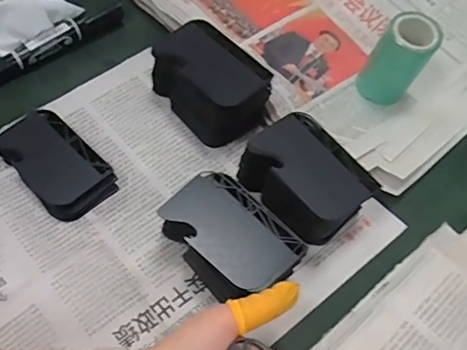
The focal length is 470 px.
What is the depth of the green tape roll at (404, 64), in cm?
39.3
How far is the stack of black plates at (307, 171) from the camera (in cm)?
35.0
